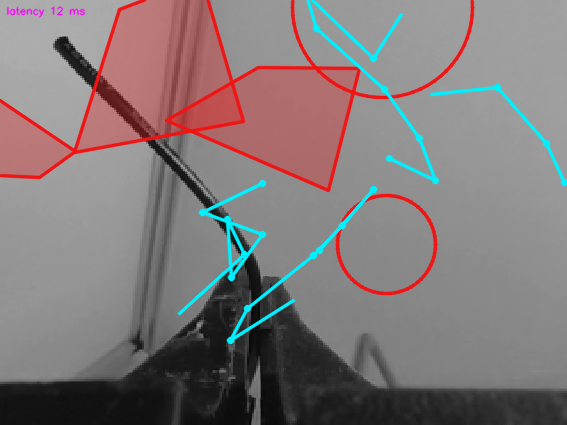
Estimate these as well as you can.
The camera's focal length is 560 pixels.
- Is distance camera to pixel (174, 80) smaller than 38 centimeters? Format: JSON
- {"estimate": false}
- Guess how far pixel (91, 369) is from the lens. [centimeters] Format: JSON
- {"estimate_cm": 86.8}
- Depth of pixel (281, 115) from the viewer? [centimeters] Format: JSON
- {"estimate_cm": 74.8}
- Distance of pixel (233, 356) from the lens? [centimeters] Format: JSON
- {"estimate_cm": 8.9}
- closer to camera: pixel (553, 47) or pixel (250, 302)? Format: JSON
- {"estimate": "pixel (250, 302)"}
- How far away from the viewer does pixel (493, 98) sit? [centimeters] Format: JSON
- {"estimate_cm": 62.8}
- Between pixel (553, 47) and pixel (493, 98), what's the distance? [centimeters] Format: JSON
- {"estimate_cm": 7.6}
